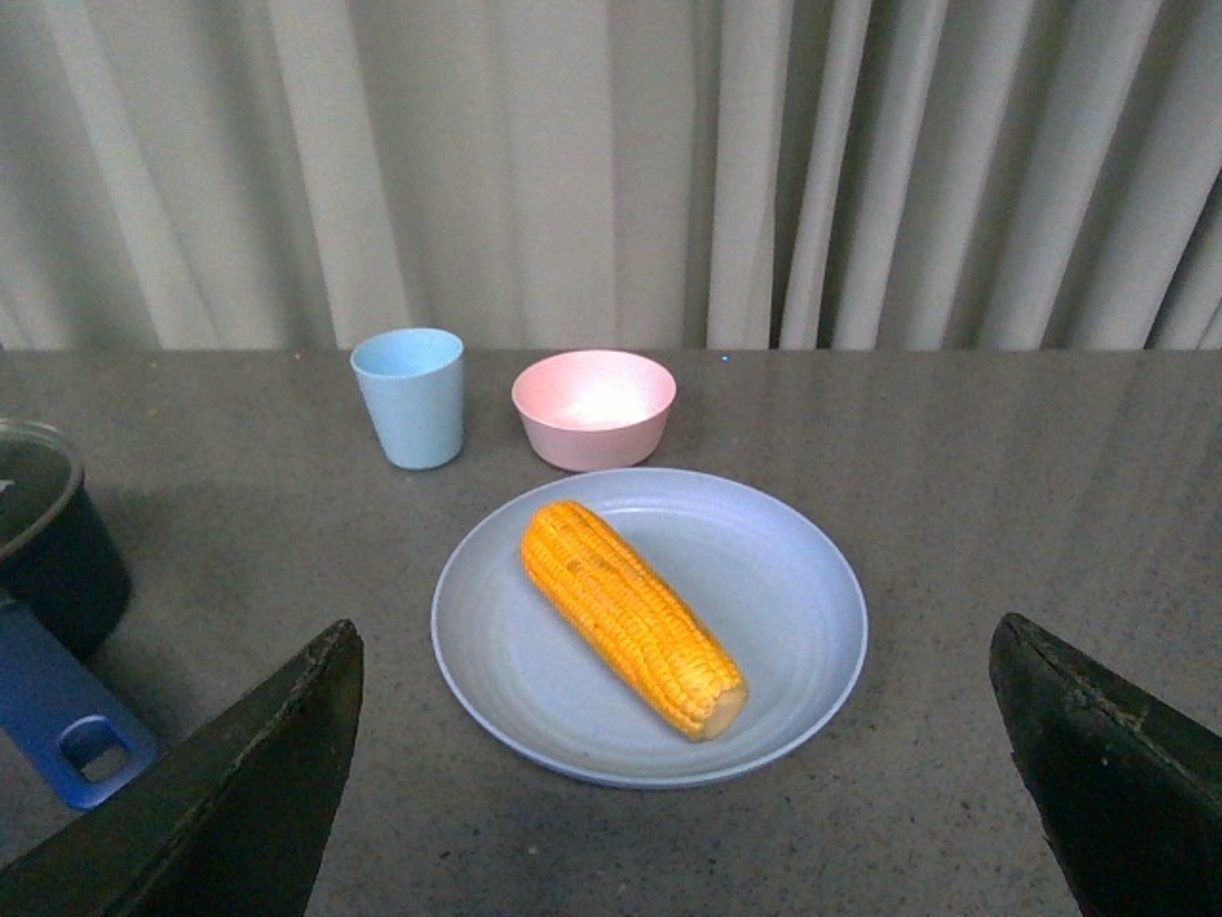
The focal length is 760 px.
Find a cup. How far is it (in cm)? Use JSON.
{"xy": [384, 362], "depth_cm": 54.6}
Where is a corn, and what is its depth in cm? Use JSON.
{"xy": [600, 583], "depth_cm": 38.3}
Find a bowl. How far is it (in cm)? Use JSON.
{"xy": [592, 405], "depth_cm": 60.1}
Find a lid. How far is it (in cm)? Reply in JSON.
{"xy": [41, 467], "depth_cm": 43.6}
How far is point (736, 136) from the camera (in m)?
0.603
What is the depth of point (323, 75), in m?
0.572
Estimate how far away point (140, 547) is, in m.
0.481
